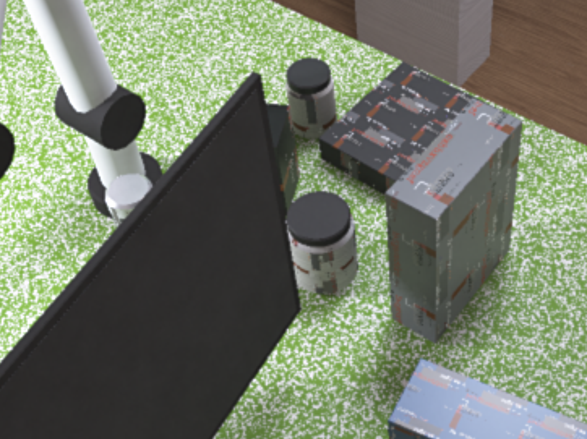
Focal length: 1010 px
Operator: depth from camera for the box @ (x=451, y=217)
Reply in plain English.
Robot: The depth is 1.0 meters.
Operator: Report the depth value at the jar @ (x=323, y=242). Reply in plain English.
Robot: Approximately 1.1 meters.
Operator: Camera distance of the spot at (x=389, y=34)? Reply in plain English.
Robot: It's about 2.7 meters away.
Operator: Checking: how far is the spot at (x=310, y=73) from my camera right now? Reply in plain English.
Robot: Maybe 1.3 meters.
